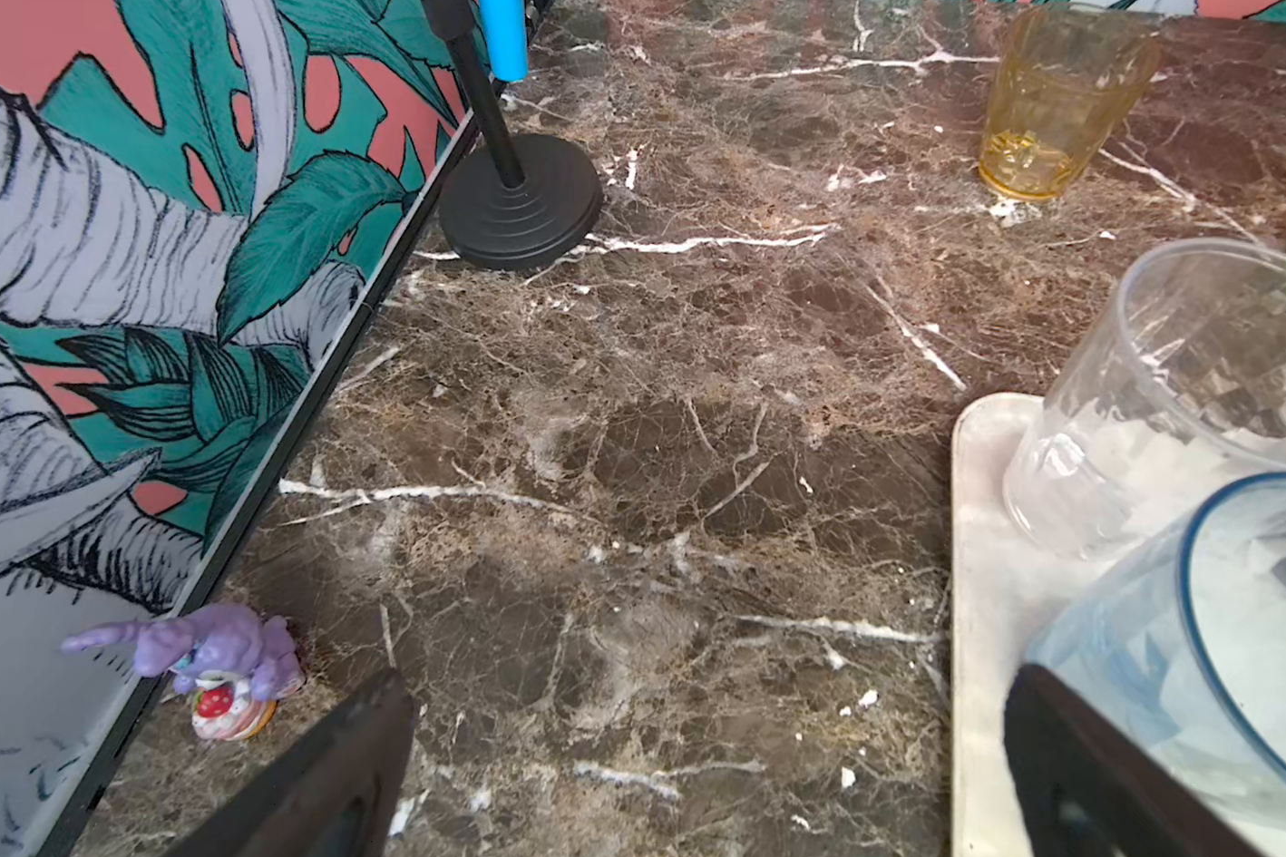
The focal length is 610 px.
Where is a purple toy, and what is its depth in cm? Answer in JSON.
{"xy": [220, 637], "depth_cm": 25.3}
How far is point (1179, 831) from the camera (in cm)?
6.3
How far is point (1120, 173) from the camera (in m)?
0.431
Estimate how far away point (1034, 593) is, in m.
0.290
